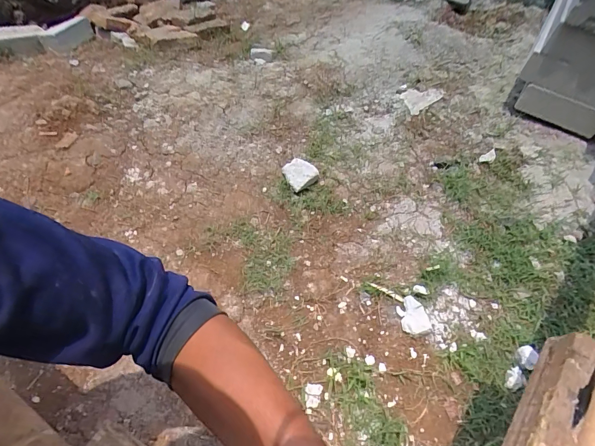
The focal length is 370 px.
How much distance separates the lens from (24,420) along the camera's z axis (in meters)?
0.338

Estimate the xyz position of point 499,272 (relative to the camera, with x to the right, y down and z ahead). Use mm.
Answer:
(407, 100, 751)

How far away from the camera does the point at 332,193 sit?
869 mm

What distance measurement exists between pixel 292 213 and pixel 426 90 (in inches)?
21.72

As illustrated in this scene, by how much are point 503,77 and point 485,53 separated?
4.98 inches

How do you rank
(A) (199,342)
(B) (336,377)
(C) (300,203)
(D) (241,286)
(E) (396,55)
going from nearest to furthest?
(A) (199,342) < (B) (336,377) < (D) (241,286) < (C) (300,203) < (E) (396,55)

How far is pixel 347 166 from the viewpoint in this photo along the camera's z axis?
915 millimetres

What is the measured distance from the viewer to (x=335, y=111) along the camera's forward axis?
3.351 ft

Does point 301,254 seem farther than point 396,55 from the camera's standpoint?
No

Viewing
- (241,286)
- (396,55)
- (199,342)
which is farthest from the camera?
(396,55)

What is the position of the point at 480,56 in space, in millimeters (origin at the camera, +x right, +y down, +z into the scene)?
(566, -515, 1156)

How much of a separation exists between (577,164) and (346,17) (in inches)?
37.35

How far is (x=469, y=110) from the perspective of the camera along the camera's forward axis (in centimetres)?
102.2

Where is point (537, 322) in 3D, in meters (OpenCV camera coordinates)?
(0.443, 0.183, 0.690)

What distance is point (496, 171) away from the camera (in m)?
0.891

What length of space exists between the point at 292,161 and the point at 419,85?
18.37 inches

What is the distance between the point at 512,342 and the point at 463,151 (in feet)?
1.570

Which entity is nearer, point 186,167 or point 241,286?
point 241,286

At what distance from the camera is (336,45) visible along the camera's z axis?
1228 millimetres

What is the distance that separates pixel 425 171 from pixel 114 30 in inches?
49.83

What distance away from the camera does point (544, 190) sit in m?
0.851

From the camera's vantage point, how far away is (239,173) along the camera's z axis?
877 mm
